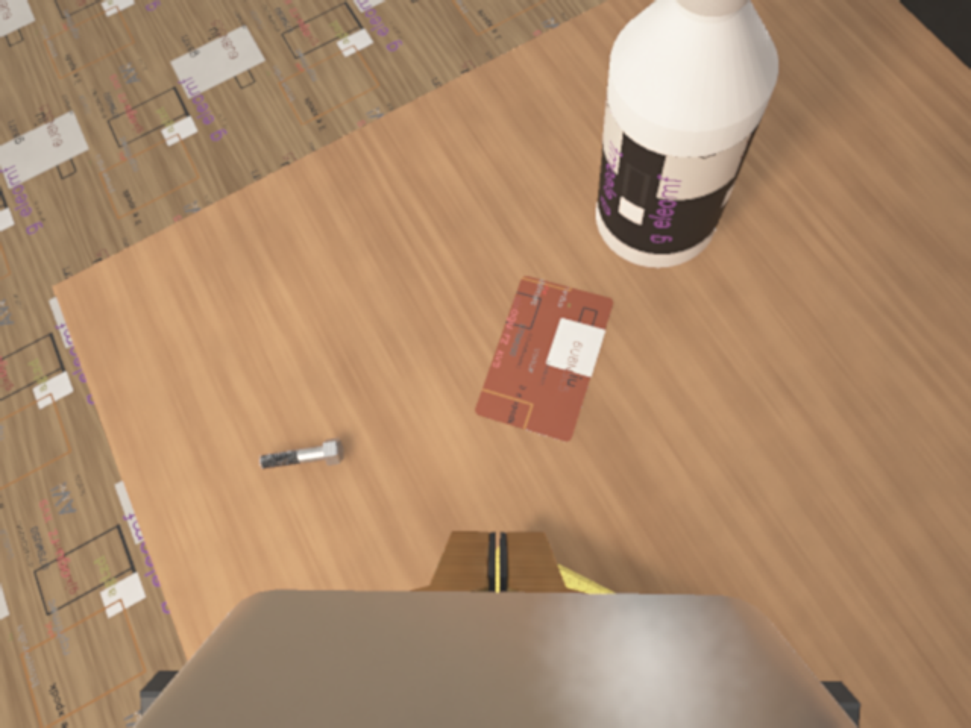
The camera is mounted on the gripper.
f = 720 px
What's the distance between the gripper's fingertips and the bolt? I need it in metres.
0.249 m

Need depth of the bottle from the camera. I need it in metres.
0.291 m

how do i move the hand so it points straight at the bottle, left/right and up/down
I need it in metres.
right: 0.073 m, up: 0.123 m

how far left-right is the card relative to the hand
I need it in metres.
right: 0.025 m

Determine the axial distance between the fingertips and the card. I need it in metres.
0.247 m

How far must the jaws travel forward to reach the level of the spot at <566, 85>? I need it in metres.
0.324 m

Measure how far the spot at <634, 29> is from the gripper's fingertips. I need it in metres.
0.237 m

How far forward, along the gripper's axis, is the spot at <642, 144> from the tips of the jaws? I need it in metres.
0.177 m

